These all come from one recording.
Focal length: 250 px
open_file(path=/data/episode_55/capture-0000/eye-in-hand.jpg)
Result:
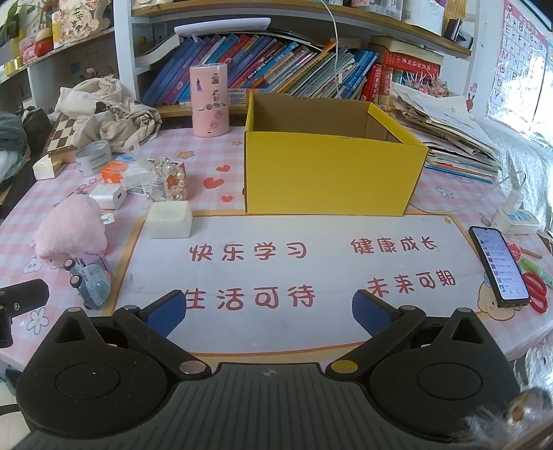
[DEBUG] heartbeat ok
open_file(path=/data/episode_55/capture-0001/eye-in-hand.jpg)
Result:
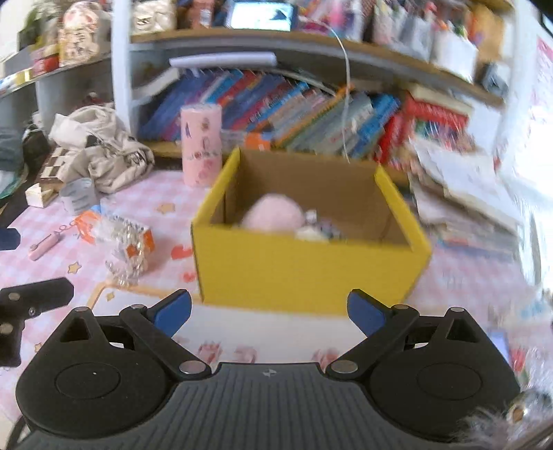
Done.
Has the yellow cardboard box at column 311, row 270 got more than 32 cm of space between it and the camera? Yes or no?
No

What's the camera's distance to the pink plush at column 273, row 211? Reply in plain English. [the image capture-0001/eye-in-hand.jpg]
From where the picture was taken, the pink plush at column 273, row 211 is about 33.8 cm away.

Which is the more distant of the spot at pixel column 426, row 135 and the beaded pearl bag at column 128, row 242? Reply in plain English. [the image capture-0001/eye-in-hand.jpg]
Given the spot at pixel column 426, row 135 and the beaded pearl bag at column 128, row 242, the farther one from the lens is the spot at pixel column 426, row 135.

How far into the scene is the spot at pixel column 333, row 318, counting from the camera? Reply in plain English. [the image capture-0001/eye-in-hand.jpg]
The distance between the lens and the spot at pixel column 333, row 318 is 29.4 cm.

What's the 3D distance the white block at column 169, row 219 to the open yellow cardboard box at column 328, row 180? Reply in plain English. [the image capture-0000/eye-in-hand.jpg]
From the white block at column 169, row 219 to the open yellow cardboard box at column 328, row 180 it is 20.1 cm.

